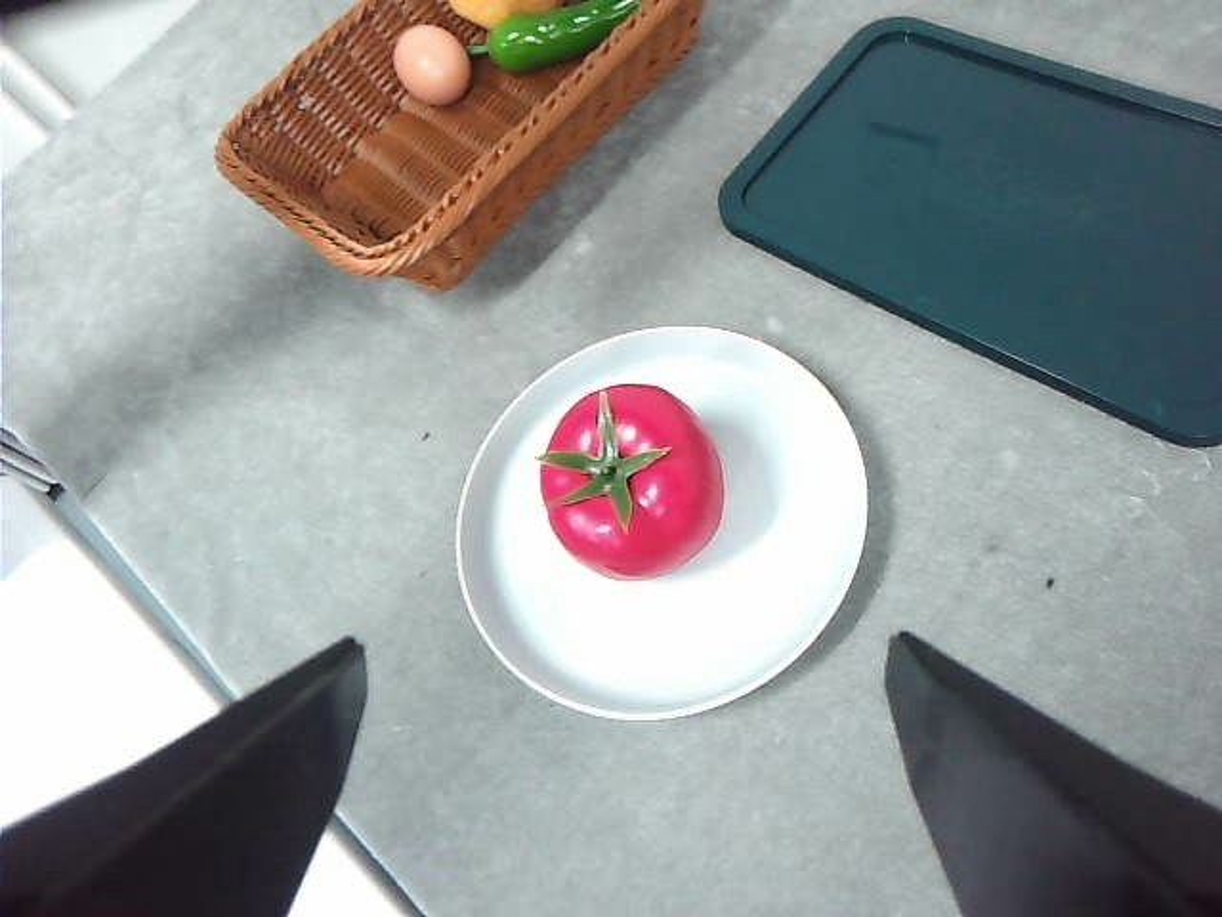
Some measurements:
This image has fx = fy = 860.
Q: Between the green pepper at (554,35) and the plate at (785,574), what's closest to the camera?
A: That would be the plate.
